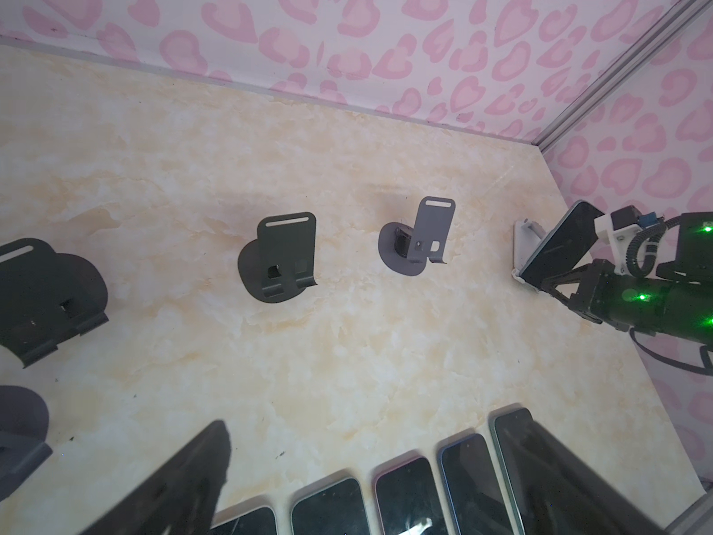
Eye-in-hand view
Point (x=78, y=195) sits 33.4 centimeters from the camera.
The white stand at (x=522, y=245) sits 54.3 centimeters from the camera.
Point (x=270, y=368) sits 33.0 centimeters from the camera.
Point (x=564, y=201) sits 72.7 centimeters from the camera.
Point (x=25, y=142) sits 33.7 centimeters from the camera.
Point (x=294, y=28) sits 44.2 centimeters from the camera.
